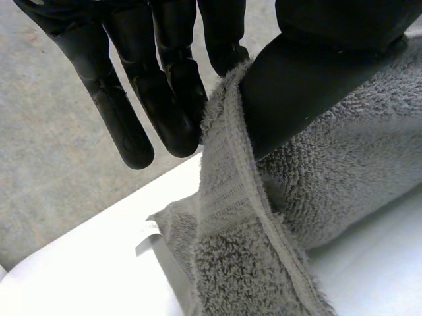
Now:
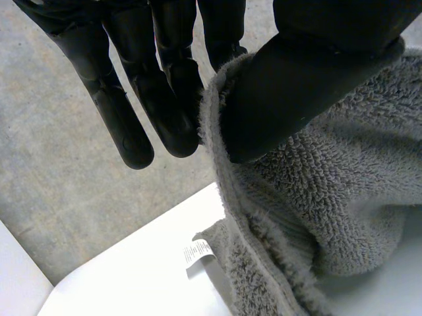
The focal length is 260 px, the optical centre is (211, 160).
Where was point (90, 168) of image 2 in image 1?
[46, 152]
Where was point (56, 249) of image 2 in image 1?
[10, 234]
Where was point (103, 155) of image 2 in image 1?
[60, 138]
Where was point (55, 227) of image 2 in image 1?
[8, 212]
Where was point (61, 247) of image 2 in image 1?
[15, 232]
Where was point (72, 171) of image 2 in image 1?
[27, 155]
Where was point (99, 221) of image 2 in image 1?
[56, 206]
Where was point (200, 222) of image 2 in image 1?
[157, 205]
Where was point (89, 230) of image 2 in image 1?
[46, 215]
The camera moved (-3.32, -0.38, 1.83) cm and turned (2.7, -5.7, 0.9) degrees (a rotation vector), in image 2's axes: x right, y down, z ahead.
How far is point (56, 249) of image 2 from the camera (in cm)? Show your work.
In image 1: (10, 234)
Lens distortion: small
With the camera's turn undone = (10, 234) rotated by (-2.7, 5.7, -0.9) degrees = (47, 245)
Disparity in x = 47 - 56 = -9 px, too small to triangulate
Depth by eye ≈ 59.5 cm
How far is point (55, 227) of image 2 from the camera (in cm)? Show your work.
In image 1: (8, 212)
Lens distortion: small
With the camera's turn undone = (8, 212) rotated by (-2.7, 5.7, -0.9) degrees = (46, 224)
Disparity in x = 46 - 55 = -9 px, too small to triangulate
Depth by eye ≈ 59.1 cm
